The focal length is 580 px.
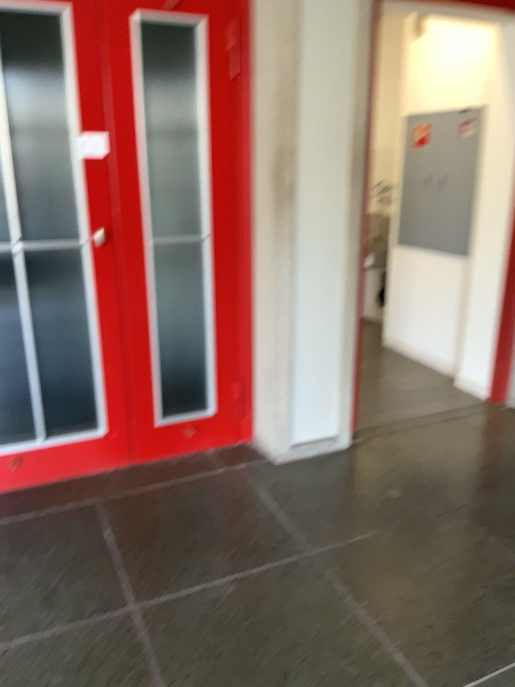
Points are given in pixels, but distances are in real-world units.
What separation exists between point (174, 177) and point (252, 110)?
44 centimetres

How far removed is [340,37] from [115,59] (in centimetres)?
92

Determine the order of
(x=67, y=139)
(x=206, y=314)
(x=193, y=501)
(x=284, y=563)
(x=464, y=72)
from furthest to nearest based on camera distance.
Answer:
(x=464, y=72) → (x=206, y=314) → (x=193, y=501) → (x=67, y=139) → (x=284, y=563)

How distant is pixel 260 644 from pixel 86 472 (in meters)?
1.28

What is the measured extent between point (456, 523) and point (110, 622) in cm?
137

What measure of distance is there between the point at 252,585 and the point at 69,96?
1.94m

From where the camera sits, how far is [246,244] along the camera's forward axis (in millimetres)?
2688

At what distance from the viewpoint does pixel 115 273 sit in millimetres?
2494

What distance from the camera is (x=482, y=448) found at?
2.93 m

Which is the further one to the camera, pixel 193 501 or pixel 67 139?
pixel 193 501

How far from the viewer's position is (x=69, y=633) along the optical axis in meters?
1.78

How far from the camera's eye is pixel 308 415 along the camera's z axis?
9.36 feet

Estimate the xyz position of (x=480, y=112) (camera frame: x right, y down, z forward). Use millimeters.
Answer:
(1325, -1368, 3445)

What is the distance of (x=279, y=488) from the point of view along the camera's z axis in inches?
101

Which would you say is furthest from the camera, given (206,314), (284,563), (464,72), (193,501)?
(464,72)

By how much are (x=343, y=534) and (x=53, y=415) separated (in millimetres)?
1354

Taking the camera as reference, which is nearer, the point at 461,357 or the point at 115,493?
the point at 115,493

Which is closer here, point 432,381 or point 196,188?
point 196,188

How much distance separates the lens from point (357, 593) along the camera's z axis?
1.94 meters

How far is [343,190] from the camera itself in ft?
8.40

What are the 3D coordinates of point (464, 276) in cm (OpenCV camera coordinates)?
(132, -42, 371)

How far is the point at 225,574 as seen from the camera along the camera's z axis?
6.68 feet

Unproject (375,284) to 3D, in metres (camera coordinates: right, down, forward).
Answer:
(0.96, -0.47, 4.75)
